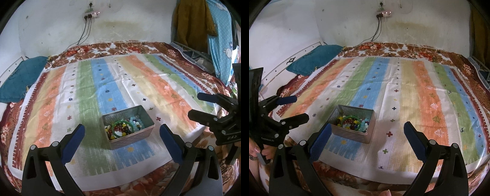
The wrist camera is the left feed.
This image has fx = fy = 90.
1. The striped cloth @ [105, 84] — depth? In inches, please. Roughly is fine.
19 inches
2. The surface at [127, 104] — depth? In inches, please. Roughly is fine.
15 inches
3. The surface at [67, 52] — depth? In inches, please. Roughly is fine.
32 inches
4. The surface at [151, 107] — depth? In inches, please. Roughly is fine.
15 inches
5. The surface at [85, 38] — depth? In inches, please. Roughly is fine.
32 inches
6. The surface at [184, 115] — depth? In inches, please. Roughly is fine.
14 inches
